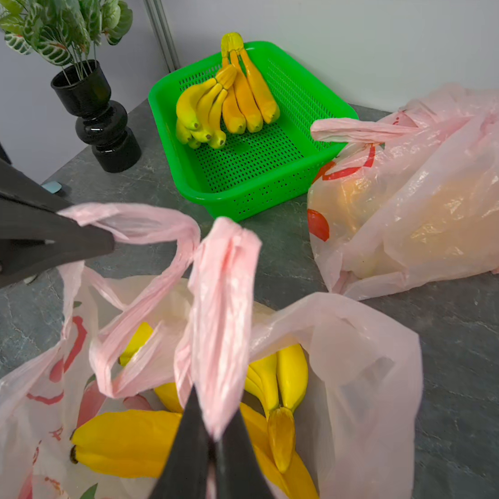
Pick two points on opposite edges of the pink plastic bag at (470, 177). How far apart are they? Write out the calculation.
Actual size: about 18.0 cm
Edges: (456, 85), (485, 271)
Size in pixels = sqrt((485 - 456)^2 + (271 - 85)^2) = 188 px
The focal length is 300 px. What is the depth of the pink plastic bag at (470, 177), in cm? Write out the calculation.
Depth = focal length * actual size / size in pixels = 300 * 18.0 / 188 = 28.7 cm
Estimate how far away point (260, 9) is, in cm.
60.5
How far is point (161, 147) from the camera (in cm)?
64.8
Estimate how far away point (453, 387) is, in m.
0.29
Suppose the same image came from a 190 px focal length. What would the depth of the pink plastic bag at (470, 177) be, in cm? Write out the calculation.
Depth = focal length * actual size / size in pixels = 190 * 18.0 / 188 = 18.2 cm
